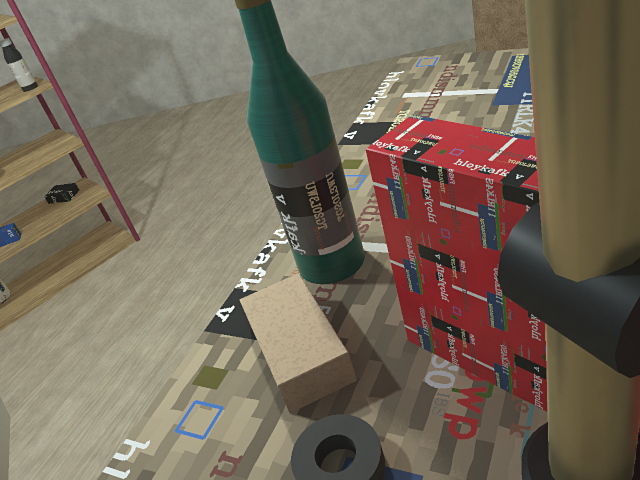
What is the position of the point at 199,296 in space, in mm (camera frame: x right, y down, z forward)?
(-344, 161, 1695)

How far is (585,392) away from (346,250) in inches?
13.30

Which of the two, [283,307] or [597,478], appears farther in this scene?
[283,307]

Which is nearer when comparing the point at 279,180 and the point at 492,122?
the point at 279,180

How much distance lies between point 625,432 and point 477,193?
0.156 meters

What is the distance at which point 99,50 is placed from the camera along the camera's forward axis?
2.777 metres

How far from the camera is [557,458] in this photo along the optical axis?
13.99 inches

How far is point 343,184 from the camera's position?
0.586 m

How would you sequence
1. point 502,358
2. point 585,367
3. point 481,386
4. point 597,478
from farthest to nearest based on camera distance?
1. point 481,386
2. point 502,358
3. point 597,478
4. point 585,367

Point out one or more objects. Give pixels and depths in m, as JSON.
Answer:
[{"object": "box", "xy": [298, 342], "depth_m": 0.519}]

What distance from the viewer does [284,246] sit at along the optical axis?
70.3 centimetres

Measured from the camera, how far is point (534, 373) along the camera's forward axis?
1.423 feet

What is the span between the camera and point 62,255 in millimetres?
2042

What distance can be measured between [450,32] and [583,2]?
272.3 cm

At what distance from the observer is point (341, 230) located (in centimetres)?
59.8

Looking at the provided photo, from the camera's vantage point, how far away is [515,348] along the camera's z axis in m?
0.433

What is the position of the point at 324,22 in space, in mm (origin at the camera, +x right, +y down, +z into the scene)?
(20, -985, 2690)

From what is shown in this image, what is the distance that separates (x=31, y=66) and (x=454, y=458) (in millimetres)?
2972
